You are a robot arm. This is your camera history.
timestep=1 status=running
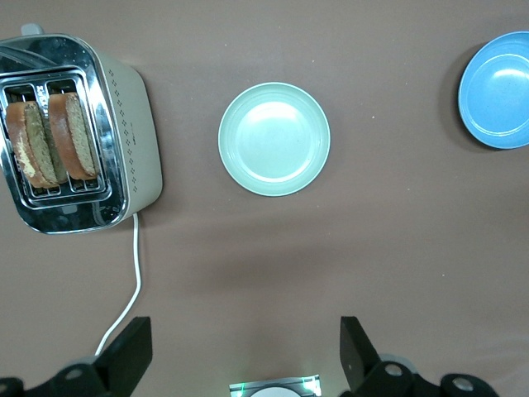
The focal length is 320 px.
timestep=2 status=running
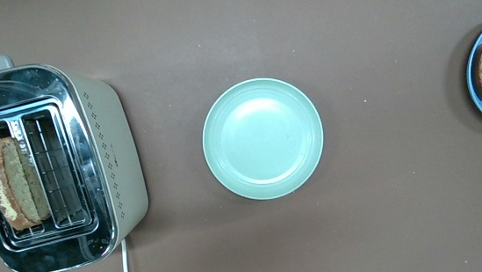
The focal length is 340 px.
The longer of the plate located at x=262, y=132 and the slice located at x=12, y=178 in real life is the plate.
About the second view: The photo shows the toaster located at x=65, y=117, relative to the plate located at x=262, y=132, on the left.
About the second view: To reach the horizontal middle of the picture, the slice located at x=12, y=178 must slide right.
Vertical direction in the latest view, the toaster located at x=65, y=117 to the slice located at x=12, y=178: down.
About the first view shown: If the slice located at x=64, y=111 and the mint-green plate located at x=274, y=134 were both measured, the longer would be the mint-green plate.
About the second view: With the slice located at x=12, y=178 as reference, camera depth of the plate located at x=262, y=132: farther.
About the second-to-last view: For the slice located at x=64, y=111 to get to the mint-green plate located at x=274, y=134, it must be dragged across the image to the right.
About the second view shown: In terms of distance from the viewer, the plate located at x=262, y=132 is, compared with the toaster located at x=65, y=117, farther.
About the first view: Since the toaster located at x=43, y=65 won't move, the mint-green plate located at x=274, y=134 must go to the left in the image to meet it.
